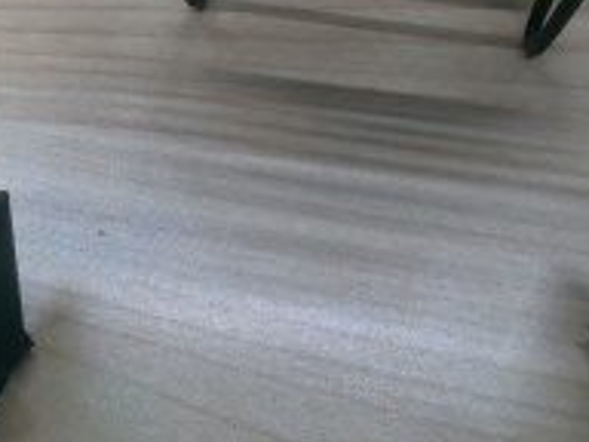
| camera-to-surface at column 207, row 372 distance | 97 mm. |
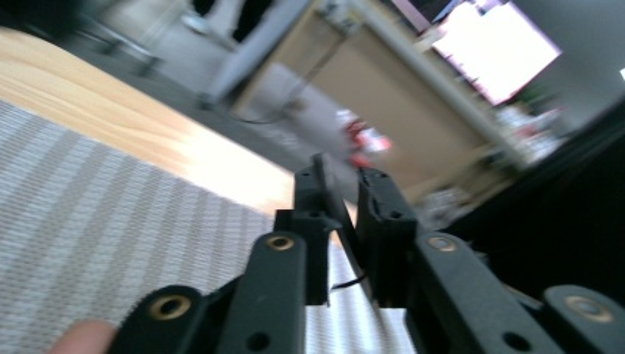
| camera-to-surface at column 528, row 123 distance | 1705 mm. |
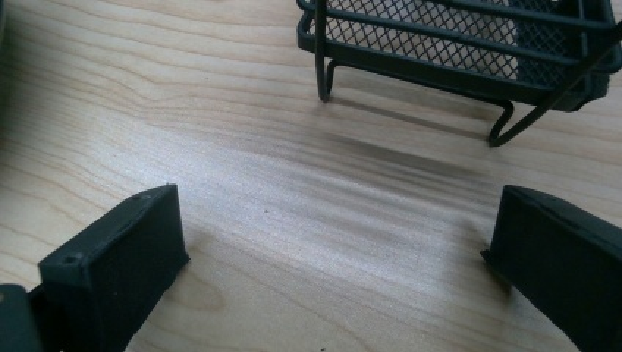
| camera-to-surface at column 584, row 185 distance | 105 mm. |
